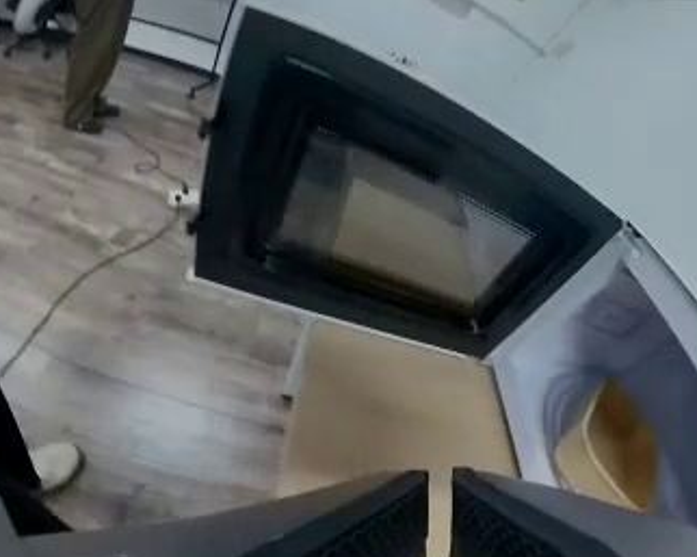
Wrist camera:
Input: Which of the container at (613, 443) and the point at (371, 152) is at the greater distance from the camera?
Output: The container at (613, 443), I'd say.
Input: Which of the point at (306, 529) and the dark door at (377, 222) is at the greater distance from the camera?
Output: The dark door at (377, 222), I'd say.
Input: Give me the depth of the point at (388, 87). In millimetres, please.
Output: About 197 millimetres from the camera.
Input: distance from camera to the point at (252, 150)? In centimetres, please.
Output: Depth: 24 centimetres.
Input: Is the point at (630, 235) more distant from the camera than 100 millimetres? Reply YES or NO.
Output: YES.
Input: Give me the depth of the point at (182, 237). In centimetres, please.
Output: It's 135 centimetres away.
